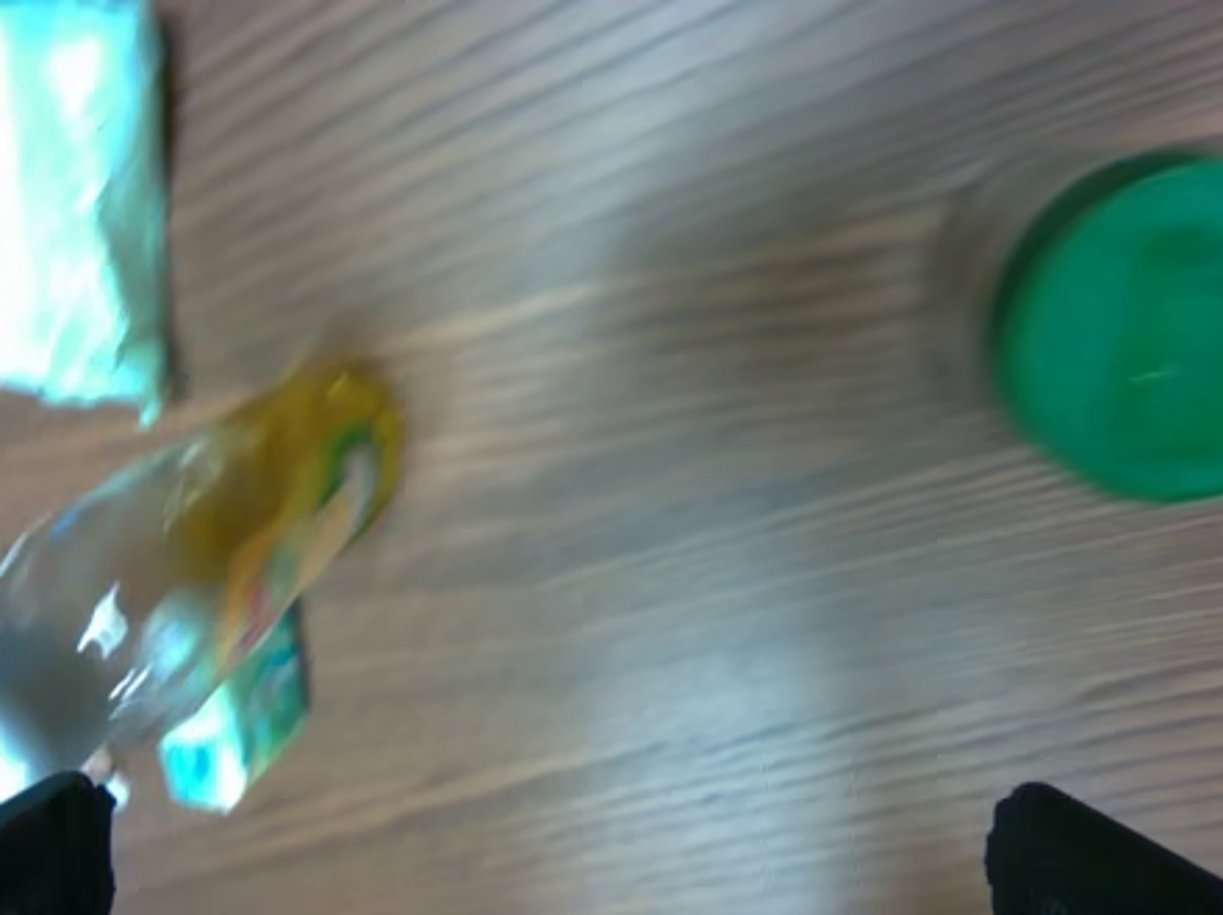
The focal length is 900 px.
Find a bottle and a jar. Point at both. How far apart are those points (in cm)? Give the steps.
Bottle: pixel (170, 594), depth ≈ 17.4 cm
Jar: pixel (1191, 323), depth ≈ 16.1 cm
Offset across the image ≈ 19.6 cm
Depth offset = 17.4 - 16.1 = 1.3 cm
Straight-line distance = √(offset across the image² + depth offset²) = √(19.6² + 1.3²) = 19.6 cm
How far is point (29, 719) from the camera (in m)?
0.146
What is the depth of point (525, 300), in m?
0.270
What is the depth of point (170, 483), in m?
0.197
